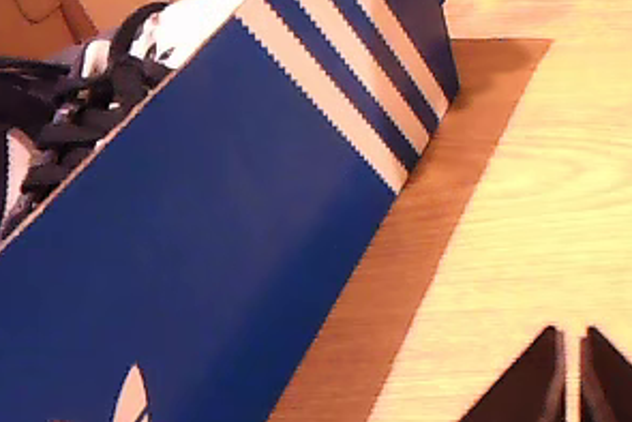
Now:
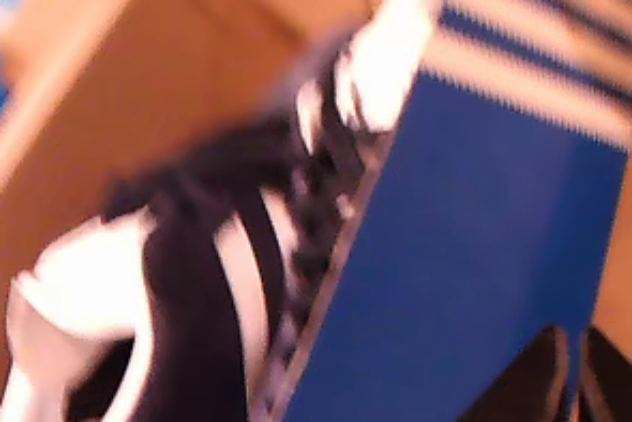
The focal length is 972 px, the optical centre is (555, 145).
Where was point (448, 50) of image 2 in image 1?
[264, 13]
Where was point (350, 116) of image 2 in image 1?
[141, 59]
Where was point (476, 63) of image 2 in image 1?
[284, 44]
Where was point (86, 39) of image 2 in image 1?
out of view
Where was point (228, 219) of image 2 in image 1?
out of view
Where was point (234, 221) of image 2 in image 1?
out of view
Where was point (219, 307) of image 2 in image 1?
out of view
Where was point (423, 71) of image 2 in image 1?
[234, 25]
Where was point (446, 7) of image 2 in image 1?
out of view
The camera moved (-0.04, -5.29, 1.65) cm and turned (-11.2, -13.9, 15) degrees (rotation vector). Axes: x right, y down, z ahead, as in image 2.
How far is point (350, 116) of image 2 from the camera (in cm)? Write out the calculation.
Same point in image 1: (141, 59)
Lens distortion: small
Without the rotation = (141, 59) rotated by (11.2, 13.9, -15) degrees = (358, -47)
Parallax in y = -47 − 116 = -163 px
Pixels from centre = -47 − 145 = -192 px
Depth = (focal length × move down − pixels from centre × move ahead) ÷ parallax = (972 × (-5.29) − (-192) × 1.65) ÷ (-163) = (-5141.88 − (-316.8)) ÷ (-163) = -4825.08 ÷ (-163) = 29.6 cm
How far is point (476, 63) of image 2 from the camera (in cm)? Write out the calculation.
Same point in image 1: (284, 44)
Lens distortion: small
Without the rotation = (284, 44) rotated by (11.2, 13.9, -15) degrees = (478, -101)
Parallax in y = -101 − 63 = -164 px
Pixels from centre = -101 − 145 = -246 px
Depth = (focal length × move down − pixels from centre × move ahead) ÷ parallax = (972 × (-5.29) − (-246) × 1.65) ÷ (-164) = (-5141.88 − (-405.9)) ÷ (-164) = -4735.98 ÷ (-164) = 28.9 cm
